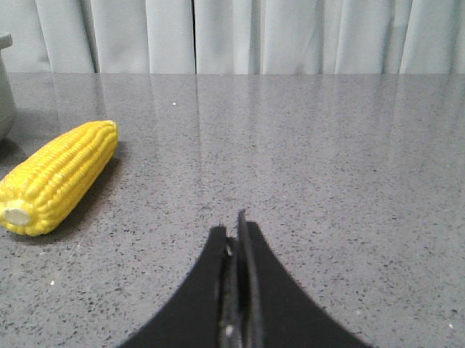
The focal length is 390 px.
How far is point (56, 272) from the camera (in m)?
0.249
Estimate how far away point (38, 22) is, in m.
0.742
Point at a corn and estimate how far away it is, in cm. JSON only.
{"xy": [35, 196], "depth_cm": 26.5}
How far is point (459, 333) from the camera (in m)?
0.204
